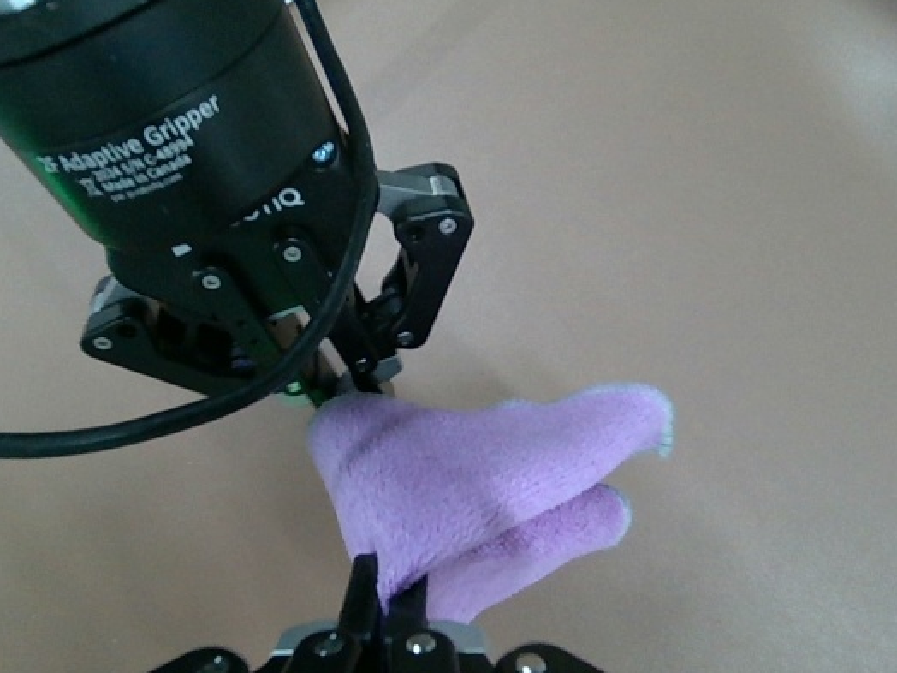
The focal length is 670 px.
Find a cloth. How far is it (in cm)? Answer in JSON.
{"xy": [478, 499], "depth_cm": 16.7}
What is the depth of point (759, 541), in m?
0.41
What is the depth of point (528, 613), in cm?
42.7
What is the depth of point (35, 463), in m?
0.52
